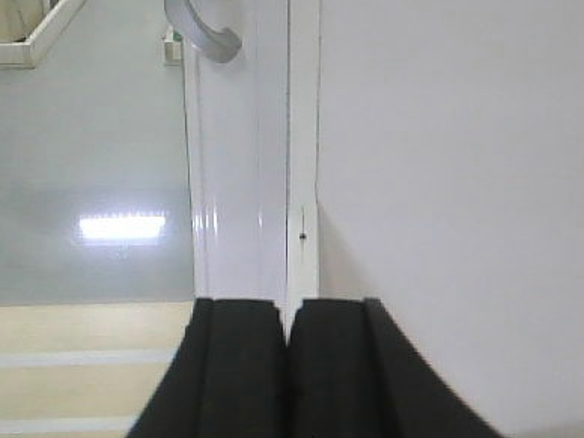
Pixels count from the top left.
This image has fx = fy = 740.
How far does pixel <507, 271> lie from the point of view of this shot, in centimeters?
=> Pixel <507, 271> sits about 86 centimeters away.
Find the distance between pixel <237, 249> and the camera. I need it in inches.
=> Estimated at 32 inches.
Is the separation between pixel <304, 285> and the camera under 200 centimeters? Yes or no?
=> yes
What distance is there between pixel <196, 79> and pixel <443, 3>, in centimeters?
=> That's roughly 25 centimeters.
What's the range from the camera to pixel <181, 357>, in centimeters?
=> That's 10 centimeters.
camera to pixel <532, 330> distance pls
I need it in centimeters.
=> The depth is 90 centimeters.
